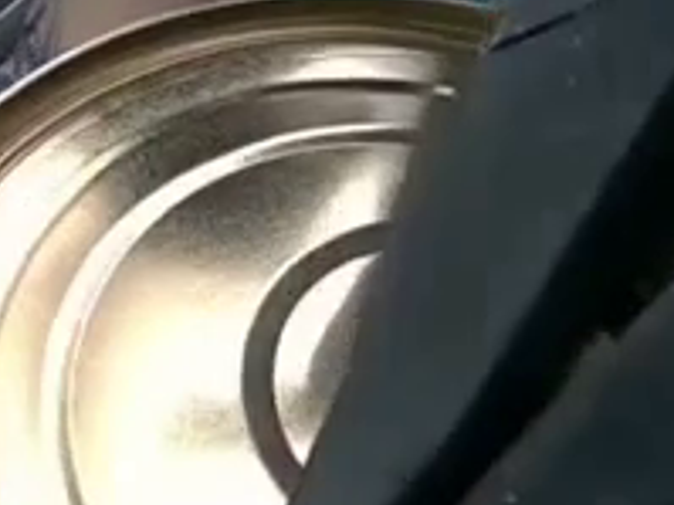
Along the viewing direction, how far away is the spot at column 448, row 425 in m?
approximately 0.072 m
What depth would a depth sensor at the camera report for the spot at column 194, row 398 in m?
approximately 0.084 m
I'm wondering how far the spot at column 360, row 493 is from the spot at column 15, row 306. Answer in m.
approximately 0.033 m
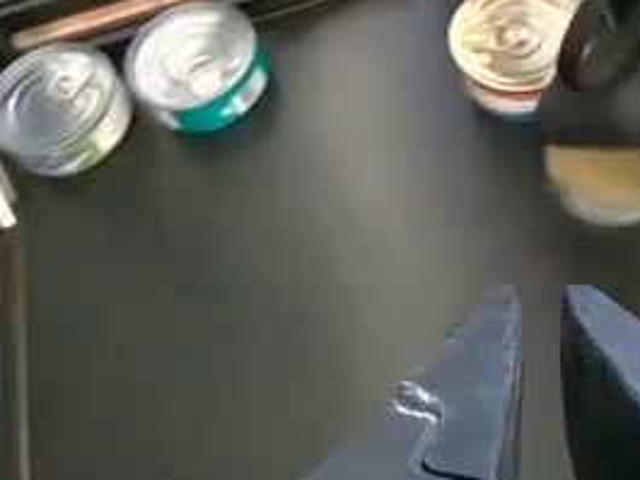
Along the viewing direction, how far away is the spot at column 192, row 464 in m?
approximately 0.459 m
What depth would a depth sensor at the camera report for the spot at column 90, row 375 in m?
approximately 0.500 m
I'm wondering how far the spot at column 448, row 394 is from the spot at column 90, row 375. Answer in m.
approximately 0.454 m
